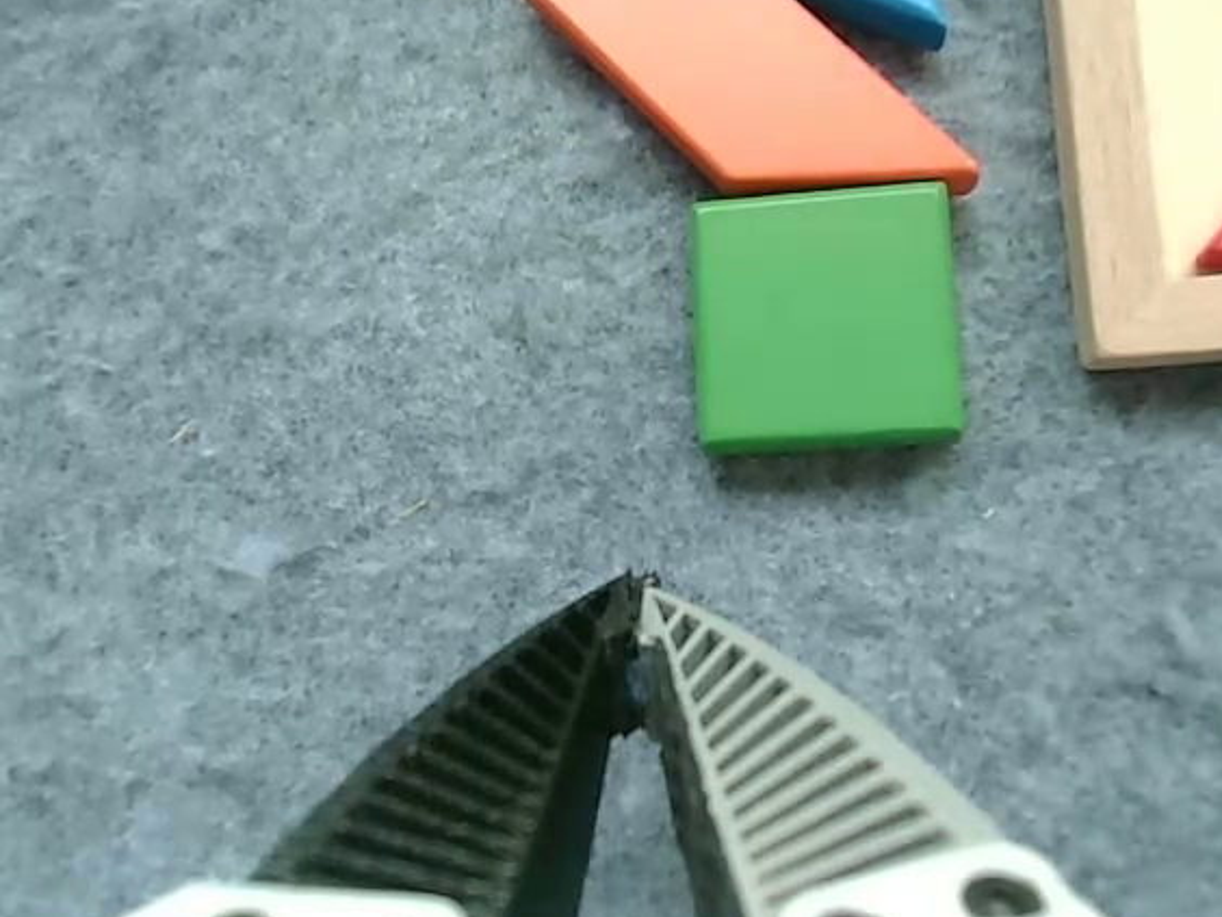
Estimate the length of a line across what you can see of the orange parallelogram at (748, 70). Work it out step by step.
True size ≈ 2.6 cm
Opposite edges: (678, 148), (805, 9)
Size in the image = sqrt((805 - 678)^2 + (148 - 9)^2) = 188 px
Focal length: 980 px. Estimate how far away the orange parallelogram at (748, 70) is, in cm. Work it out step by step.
Depth = focal length * true size / size in the image = 980 * 2.6 / 188 = 13.6 cm
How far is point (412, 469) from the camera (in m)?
0.15
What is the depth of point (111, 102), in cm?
16.3
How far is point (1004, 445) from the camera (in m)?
0.13
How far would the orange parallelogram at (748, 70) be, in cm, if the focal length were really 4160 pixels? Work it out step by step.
Depth = focal length * true size / size in the image = 4160 * 2.6 / 188 = 57.5 cm
